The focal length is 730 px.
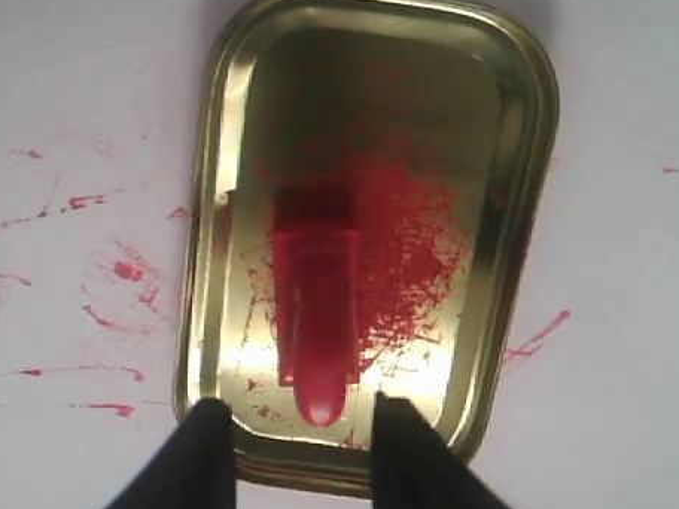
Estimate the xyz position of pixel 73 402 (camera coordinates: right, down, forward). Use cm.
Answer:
(-7.6, 4.2, 20.5)

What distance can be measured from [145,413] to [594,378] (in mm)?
125

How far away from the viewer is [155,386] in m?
0.204

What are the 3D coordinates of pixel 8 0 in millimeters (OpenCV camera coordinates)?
(-80, -61, 173)

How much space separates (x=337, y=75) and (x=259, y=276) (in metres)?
0.056

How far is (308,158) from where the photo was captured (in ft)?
0.605

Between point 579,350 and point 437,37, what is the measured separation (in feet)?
0.301

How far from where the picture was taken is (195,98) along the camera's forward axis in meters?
0.181

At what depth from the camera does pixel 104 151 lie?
0.184 m

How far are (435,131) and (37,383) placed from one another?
129mm

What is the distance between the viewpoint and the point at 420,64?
17.8 cm

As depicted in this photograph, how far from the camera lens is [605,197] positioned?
191mm

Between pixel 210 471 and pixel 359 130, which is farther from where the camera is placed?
pixel 359 130

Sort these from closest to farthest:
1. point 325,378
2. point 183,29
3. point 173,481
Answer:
point 173,481 < point 325,378 < point 183,29

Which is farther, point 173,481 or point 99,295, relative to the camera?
point 99,295

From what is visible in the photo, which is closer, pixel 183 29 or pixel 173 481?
pixel 173 481

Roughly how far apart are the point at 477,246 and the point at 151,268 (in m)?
0.086

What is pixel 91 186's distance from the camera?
18.7cm

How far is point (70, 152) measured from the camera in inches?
7.25

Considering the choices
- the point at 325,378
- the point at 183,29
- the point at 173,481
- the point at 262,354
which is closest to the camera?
the point at 173,481

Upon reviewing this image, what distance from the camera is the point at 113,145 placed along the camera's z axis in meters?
0.184

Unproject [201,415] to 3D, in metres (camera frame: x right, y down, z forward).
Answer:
(-0.020, 0.023, 0.105)

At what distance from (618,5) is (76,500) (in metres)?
0.197
